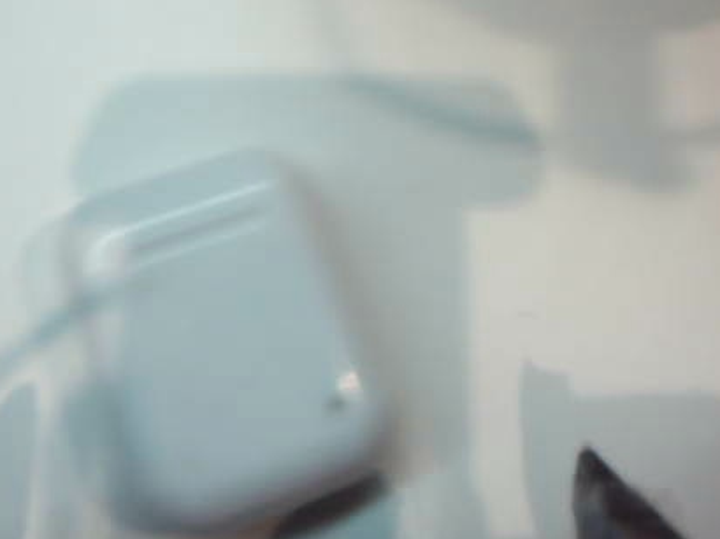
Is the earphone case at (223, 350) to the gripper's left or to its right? Left
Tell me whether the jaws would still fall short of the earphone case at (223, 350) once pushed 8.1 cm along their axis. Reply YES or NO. NO
